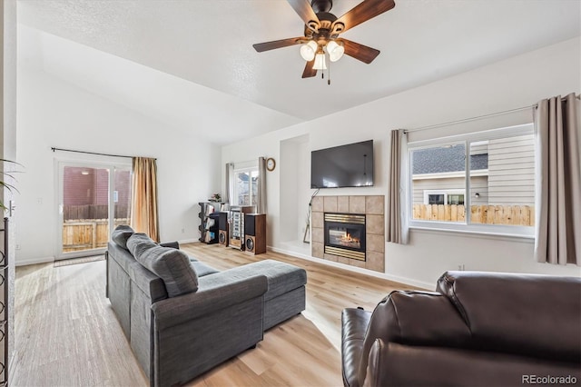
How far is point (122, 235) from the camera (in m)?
2.371
